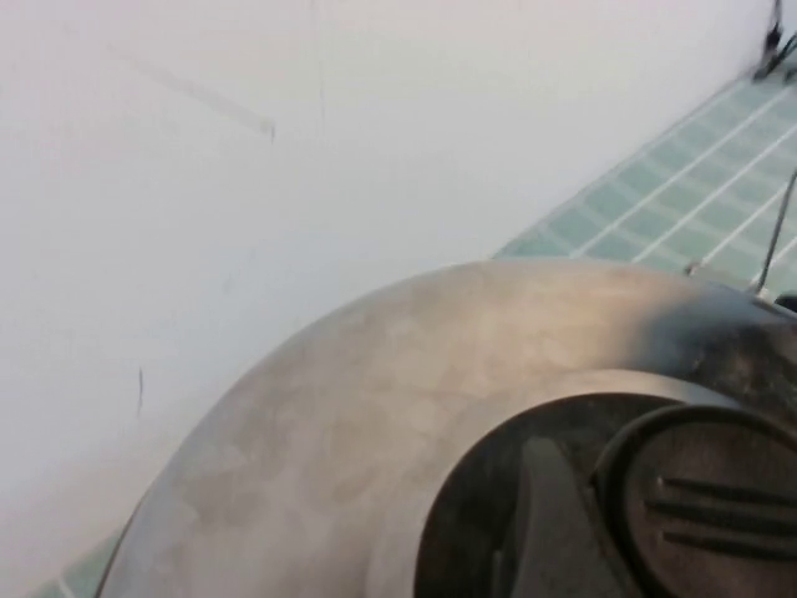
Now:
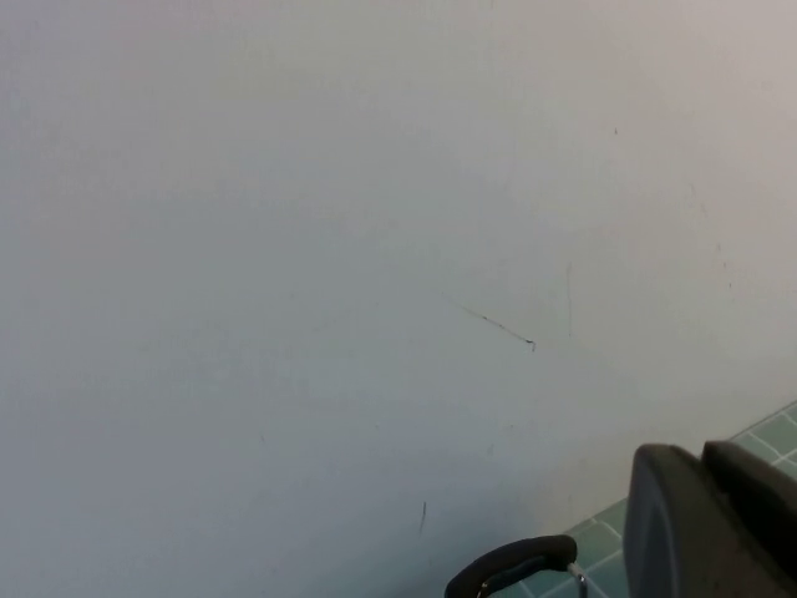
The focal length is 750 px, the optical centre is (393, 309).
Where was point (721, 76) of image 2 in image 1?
out of view
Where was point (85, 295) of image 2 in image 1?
out of view
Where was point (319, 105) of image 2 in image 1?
out of view
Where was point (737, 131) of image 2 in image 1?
out of view
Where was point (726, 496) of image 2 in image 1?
on the gripper
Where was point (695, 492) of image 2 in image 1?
on the gripper
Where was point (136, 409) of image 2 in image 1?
out of view
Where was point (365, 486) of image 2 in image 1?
[82, 357]
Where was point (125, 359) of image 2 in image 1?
out of view
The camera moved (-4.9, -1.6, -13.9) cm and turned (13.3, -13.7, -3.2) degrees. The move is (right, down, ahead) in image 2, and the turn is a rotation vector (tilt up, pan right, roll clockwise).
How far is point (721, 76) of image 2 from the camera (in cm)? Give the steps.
Match in image 1: out of view, so can't triangulate
Depth by eye: about 57.0 cm
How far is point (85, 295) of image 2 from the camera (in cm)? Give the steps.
Match in image 1: out of view, so can't triangulate
Depth by eye: about 40.7 cm
